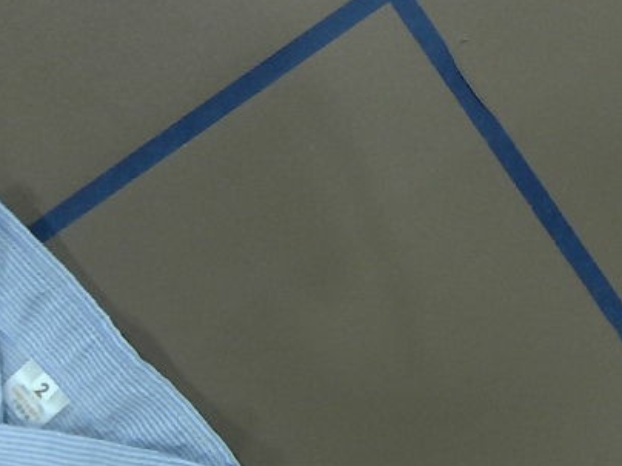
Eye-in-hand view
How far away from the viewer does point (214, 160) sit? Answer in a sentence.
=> Point (214, 160) is at a depth of 312 millimeters.
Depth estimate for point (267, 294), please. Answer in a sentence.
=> As far as I can tell, point (267, 294) is 313 millimeters from the camera.
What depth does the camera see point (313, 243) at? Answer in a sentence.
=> Looking through the camera, point (313, 243) is about 310 millimeters away.
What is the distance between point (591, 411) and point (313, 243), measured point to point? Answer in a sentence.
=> A straight line from point (591, 411) to point (313, 243) would be 139 millimeters long.
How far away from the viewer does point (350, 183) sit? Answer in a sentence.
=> The range from the camera to point (350, 183) is 307 millimeters.
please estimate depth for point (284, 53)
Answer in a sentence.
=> The distance between the lens and point (284, 53) is 305 millimeters.
